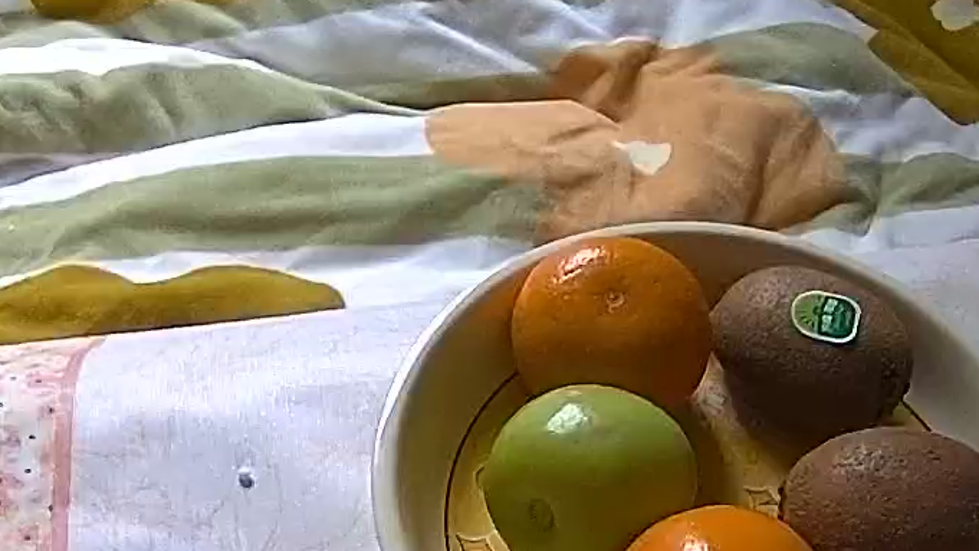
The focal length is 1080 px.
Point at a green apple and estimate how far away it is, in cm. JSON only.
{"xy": [582, 469], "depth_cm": 26.2}
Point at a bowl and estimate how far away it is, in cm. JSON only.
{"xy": [431, 534], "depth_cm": 28.8}
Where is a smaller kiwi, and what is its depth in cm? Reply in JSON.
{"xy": [902, 508], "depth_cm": 26.1}
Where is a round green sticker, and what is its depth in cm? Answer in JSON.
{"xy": [823, 312], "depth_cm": 30.7}
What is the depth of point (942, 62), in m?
0.807
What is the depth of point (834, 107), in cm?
73.4
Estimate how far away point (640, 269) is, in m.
0.305
